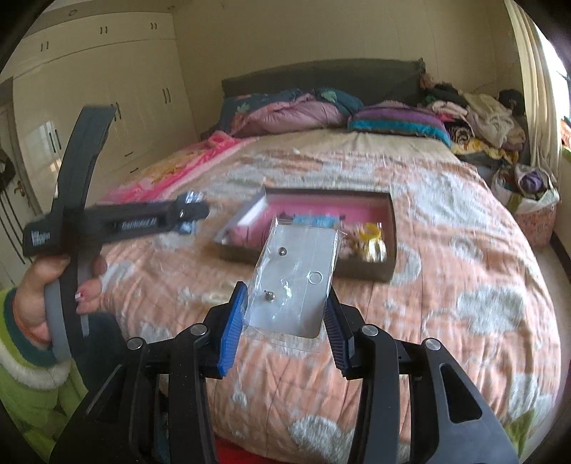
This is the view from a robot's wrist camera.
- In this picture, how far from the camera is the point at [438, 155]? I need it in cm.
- Roughly 72.4 cm.
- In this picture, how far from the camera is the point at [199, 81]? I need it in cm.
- Roughly 224.0 cm.
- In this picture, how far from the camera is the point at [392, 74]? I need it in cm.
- Roughly 143.2 cm.
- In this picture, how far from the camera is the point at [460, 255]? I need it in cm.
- Roughly 29.0 cm.
